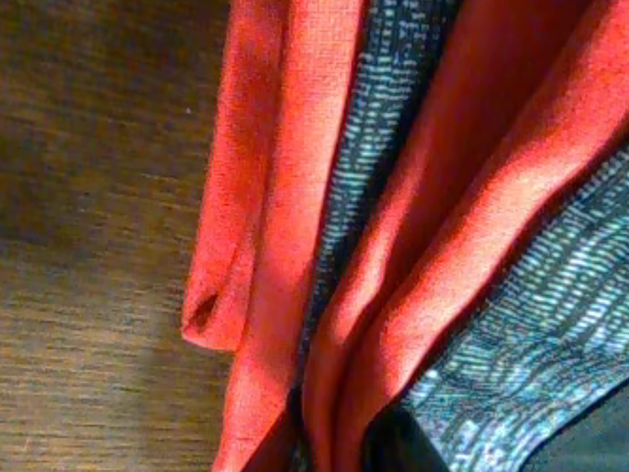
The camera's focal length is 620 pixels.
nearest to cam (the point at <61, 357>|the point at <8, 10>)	The point at <8, 10>
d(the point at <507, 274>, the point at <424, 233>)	1.5 cm
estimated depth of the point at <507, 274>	9.1 cm
